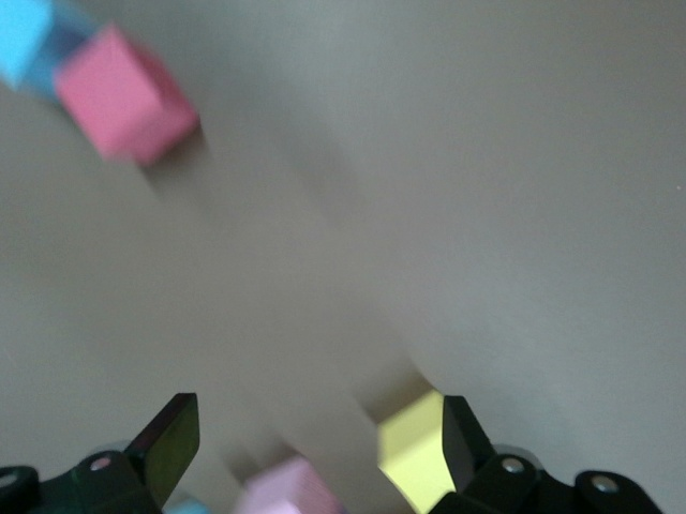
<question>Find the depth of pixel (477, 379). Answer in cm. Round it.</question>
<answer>36 cm</answer>
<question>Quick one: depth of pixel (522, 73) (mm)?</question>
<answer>319 mm</answer>
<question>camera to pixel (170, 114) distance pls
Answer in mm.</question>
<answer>310 mm</answer>
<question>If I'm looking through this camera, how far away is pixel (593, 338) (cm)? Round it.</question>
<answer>35 cm</answer>
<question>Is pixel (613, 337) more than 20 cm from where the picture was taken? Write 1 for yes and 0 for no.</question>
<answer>1</answer>
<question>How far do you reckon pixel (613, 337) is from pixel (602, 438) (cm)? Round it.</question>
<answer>9 cm</answer>
